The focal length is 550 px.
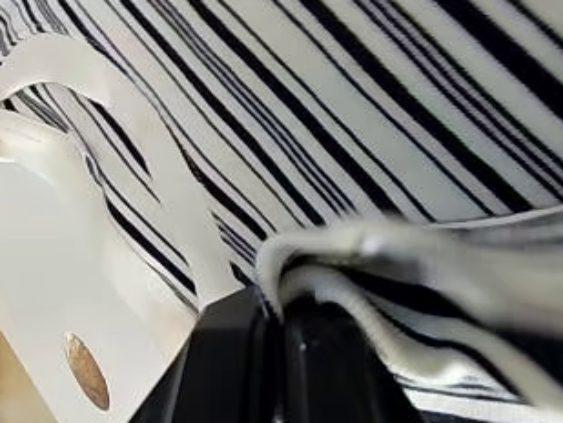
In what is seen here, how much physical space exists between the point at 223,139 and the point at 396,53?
0.170 ft

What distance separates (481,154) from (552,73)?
1.5cm

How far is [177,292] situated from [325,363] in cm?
10.7

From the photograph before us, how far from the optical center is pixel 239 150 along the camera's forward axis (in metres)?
0.135

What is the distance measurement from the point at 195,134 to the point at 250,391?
0.088 m

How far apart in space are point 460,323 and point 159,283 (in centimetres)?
11.2

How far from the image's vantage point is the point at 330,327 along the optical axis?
0.248ft

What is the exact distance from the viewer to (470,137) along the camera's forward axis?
0.093m

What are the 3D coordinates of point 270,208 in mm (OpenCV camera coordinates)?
(-3, 0, 133)

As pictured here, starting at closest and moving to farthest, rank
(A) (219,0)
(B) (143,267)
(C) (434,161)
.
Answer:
(C) (434,161)
(A) (219,0)
(B) (143,267)

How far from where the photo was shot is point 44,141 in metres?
0.195

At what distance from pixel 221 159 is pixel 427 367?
0.243 feet

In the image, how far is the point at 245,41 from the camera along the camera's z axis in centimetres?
12.6

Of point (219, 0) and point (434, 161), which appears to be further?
point (219, 0)

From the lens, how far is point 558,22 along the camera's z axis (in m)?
0.081

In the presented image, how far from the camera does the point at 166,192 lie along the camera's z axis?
0.500 ft

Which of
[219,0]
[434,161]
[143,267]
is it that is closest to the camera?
[434,161]

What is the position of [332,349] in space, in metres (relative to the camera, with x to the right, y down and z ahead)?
(0.007, 0.018, 0.071)

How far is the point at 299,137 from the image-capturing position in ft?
0.397

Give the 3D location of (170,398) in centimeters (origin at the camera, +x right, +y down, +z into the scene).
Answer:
(-1.3, 2.3, 6.5)

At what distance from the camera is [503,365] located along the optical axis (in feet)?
0.267
